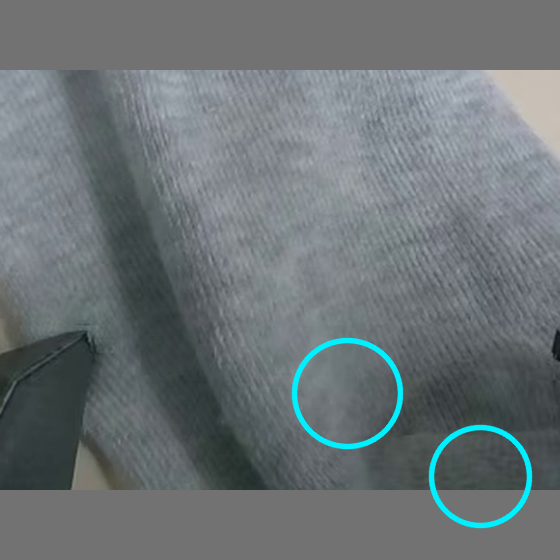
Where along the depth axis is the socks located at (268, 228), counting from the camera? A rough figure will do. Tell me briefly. 0.10 m, roughly.
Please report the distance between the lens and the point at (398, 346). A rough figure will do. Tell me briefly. 0.10 m.
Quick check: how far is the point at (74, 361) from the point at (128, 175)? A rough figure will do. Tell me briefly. Best guess: 0.03 m.
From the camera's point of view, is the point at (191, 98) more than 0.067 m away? Yes
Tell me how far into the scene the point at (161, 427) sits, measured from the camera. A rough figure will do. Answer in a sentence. It's 0.10 m away.
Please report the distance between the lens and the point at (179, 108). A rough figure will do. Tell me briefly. About 0.10 m from the camera.
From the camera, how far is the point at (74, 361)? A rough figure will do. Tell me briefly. Close to 0.09 m.
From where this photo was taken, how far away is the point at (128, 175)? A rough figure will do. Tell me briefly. 0.10 m from the camera.
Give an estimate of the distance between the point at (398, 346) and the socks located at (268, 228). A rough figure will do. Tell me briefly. About 0.03 m apart.
